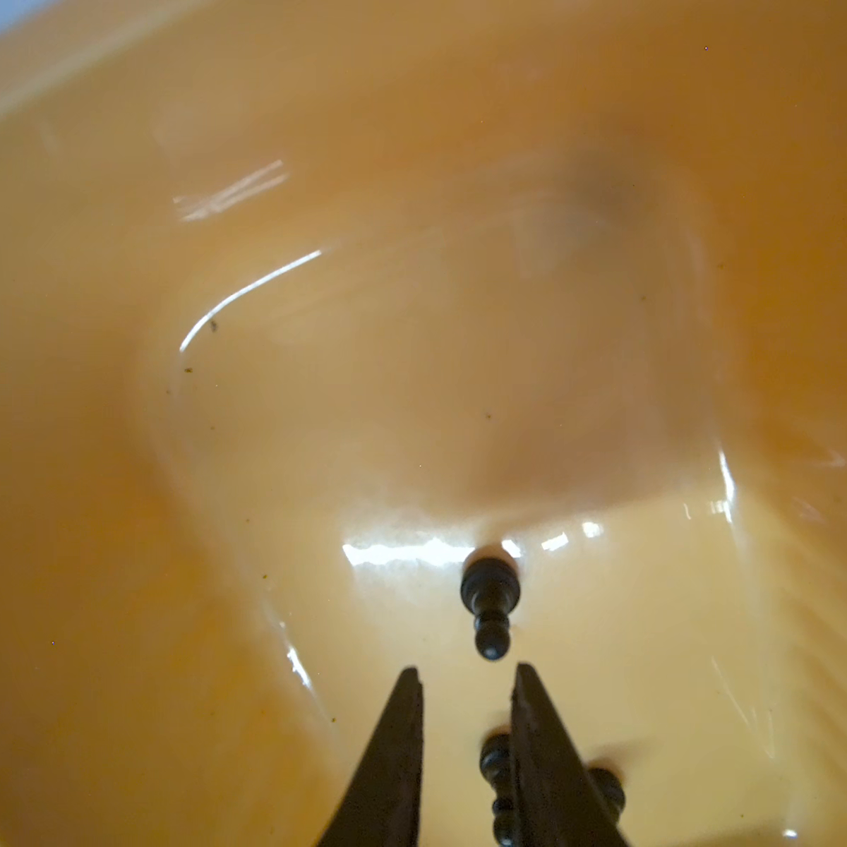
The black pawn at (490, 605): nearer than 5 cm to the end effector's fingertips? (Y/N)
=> Y
